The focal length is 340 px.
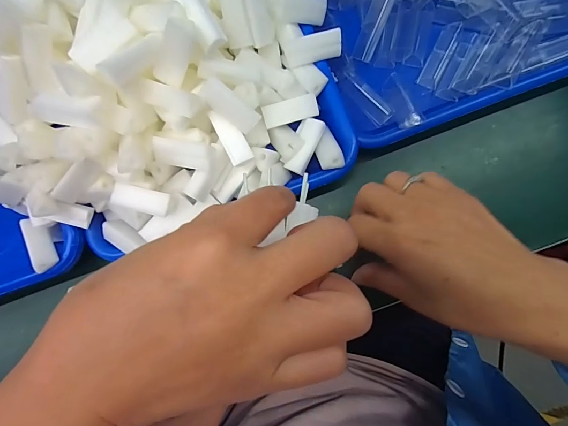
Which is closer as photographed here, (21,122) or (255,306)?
(255,306)

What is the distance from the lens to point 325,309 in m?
0.115

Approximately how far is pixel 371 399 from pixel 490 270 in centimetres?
22.7

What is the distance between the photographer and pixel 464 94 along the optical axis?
288 millimetres

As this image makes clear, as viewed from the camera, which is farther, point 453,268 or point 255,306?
point 453,268

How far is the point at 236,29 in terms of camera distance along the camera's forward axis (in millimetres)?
257

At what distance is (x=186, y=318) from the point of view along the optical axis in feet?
0.357

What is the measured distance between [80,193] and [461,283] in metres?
0.272

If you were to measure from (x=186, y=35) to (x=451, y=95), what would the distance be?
220 millimetres

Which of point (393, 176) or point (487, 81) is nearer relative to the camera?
point (393, 176)

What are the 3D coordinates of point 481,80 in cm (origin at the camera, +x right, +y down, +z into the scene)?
(16.3, -11.0, 28.1)

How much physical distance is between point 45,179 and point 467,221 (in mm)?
288

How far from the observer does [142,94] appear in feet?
0.813

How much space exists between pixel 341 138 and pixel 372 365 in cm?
28.9

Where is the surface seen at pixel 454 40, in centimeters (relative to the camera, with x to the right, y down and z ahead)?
(14.8, -14.9, 29.5)

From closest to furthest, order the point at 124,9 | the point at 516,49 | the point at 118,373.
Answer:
1. the point at 118,373
2. the point at 124,9
3. the point at 516,49

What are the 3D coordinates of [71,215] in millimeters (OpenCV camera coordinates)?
(-172, 2, 275)

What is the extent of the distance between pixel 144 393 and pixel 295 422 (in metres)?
0.226

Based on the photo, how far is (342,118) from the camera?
0.284 meters

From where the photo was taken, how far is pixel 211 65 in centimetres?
24.7

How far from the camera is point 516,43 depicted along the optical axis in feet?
0.906

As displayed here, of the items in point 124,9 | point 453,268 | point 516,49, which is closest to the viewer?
point 453,268

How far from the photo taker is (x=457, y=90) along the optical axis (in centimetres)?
29.1
